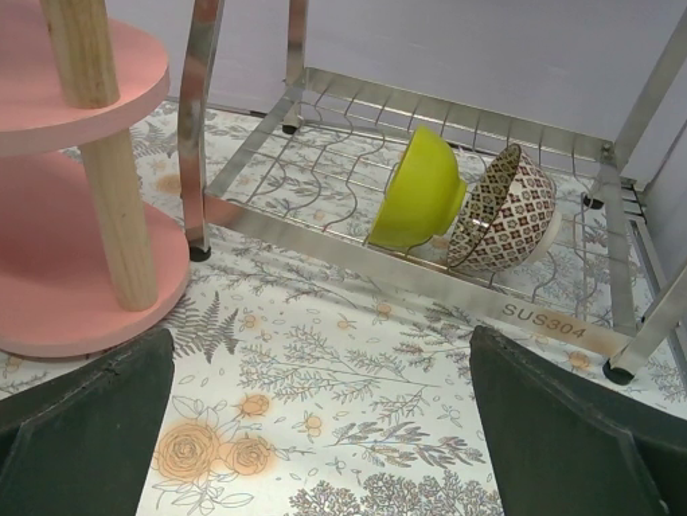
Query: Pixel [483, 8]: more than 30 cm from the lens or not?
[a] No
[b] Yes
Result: b
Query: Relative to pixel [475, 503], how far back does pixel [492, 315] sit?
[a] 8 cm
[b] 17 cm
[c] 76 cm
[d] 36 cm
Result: a
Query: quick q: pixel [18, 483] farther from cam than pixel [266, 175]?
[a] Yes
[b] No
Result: b
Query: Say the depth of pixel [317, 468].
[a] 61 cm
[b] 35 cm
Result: b
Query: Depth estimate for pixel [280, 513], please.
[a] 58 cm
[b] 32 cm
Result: b
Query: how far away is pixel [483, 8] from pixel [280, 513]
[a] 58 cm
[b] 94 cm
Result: a
